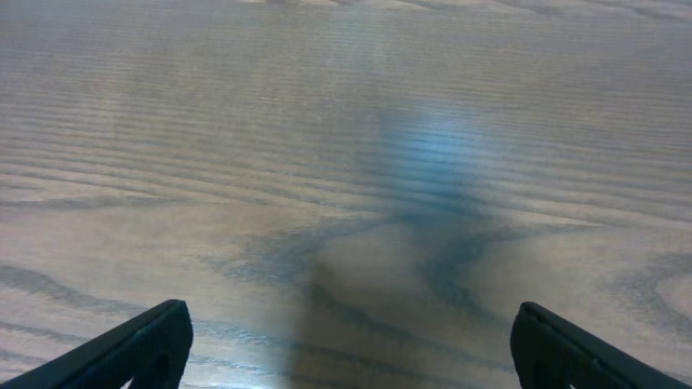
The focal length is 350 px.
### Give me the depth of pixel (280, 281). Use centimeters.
19.7 cm

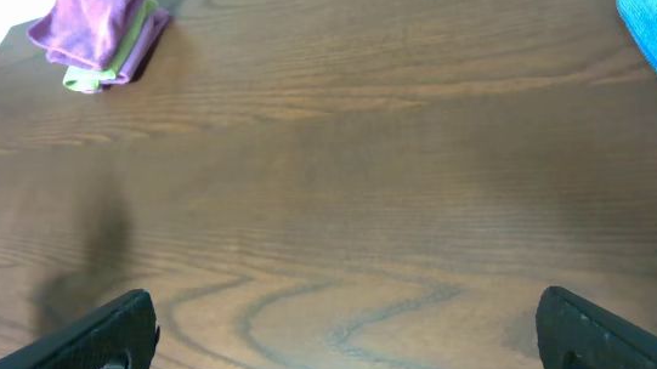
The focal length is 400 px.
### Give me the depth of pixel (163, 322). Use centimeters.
40.4 cm

